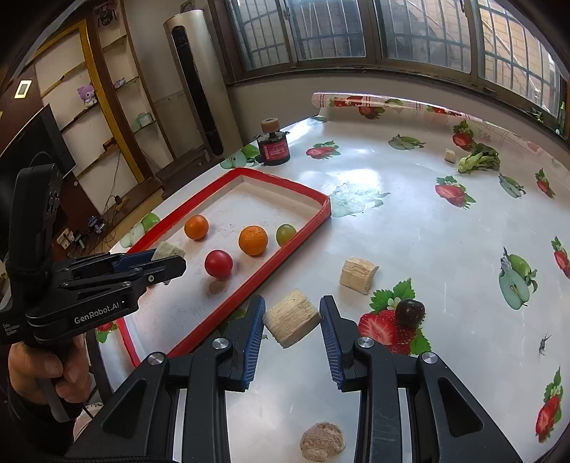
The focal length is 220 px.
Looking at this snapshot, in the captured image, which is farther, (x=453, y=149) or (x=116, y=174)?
(x=116, y=174)

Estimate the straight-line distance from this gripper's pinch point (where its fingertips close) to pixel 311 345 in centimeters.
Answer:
7.5

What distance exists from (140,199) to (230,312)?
176.3cm

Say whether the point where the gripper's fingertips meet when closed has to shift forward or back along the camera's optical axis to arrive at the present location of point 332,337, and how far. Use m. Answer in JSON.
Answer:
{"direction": "back", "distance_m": 0.042}

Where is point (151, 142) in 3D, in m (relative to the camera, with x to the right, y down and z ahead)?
(-1.279, -0.941, 1.550)

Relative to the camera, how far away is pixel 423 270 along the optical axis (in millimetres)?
204

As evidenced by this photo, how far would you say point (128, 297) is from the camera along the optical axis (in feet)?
0.331

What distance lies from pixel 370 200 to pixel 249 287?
0.669 ft

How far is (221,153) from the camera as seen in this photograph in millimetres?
1827

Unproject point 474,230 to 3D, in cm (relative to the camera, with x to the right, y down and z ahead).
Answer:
(25.0, -2.0, 22.0)

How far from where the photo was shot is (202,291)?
0.237 meters

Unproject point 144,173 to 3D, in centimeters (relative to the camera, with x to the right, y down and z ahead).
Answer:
(-135.8, -67.0, 163.2)

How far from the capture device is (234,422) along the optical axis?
5.47 inches

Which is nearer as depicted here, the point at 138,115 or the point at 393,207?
the point at 393,207

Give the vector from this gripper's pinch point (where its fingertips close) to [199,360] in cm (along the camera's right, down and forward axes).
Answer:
(-3.4, 0.5, -6.3)

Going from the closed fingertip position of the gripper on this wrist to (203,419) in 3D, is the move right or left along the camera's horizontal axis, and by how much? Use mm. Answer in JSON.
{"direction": "left", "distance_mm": 25}

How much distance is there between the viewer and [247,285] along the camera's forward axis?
0.672 ft

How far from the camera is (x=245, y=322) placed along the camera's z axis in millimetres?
95

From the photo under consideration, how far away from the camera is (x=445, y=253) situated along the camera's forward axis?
0.211 metres

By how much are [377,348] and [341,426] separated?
0.115 meters

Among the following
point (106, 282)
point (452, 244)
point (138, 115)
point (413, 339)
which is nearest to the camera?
point (106, 282)

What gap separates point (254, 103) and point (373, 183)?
183.2 centimetres

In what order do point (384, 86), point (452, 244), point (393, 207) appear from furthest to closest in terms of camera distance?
1. point (384, 86)
2. point (393, 207)
3. point (452, 244)

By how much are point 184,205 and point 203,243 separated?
0.088 metres

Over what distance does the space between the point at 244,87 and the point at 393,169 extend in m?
1.870

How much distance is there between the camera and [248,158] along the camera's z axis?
1.429ft

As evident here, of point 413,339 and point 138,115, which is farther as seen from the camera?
point 138,115
